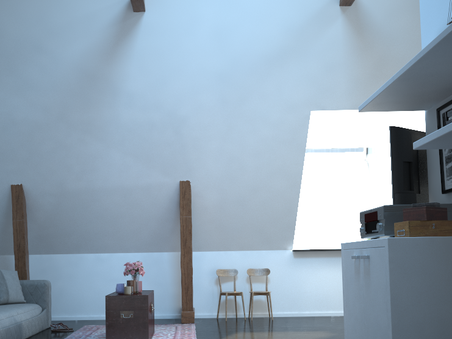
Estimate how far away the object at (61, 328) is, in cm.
650.4
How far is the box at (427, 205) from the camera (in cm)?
303.9
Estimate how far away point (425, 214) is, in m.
2.983
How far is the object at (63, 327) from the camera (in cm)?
666.2
